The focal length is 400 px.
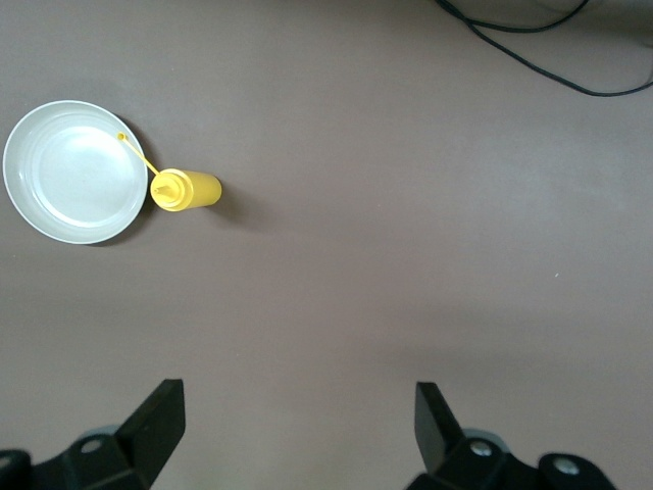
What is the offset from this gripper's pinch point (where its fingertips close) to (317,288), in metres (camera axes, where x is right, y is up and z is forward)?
(-0.007, -0.004, 0.438)

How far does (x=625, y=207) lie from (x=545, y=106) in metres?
0.201

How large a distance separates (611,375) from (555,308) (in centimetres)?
15.1

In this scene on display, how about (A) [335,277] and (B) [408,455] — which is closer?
(A) [335,277]

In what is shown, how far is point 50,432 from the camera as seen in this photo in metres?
0.622

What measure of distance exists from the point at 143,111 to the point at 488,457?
0.609 m

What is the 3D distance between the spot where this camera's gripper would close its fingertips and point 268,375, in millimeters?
484

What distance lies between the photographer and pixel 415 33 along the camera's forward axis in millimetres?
559

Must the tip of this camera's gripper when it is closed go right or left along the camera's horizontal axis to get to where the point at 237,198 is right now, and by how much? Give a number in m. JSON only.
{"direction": "left", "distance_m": 0.125}

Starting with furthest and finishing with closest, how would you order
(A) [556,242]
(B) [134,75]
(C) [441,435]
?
(A) [556,242]
(B) [134,75]
(C) [441,435]

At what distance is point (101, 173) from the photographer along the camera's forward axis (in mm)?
568

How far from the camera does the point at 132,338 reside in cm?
60.7

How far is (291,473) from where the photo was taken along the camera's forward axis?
0.641 metres

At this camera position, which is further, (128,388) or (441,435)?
(128,388)

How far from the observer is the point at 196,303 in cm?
60.2

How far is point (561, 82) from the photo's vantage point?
57.2 centimetres

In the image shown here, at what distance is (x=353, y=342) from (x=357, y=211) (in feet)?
0.664

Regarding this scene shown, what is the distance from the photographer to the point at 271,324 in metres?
0.608

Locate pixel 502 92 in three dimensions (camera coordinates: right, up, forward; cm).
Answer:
(25.3, 22.5, 57.3)

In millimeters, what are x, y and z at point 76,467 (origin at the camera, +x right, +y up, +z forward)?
(-64, -55, 98)

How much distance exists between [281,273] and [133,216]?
22.6 centimetres

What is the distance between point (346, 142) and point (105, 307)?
442mm

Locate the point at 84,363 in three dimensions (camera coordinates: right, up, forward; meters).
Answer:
(-0.382, -0.183, 0.610)

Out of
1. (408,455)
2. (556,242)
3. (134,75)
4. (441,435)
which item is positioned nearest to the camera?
(441,435)

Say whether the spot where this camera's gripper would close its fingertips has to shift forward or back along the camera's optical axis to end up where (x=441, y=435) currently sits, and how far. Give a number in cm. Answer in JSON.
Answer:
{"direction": "back", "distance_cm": 5.0}

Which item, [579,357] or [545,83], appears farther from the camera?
[579,357]

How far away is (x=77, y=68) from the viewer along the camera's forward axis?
0.554m
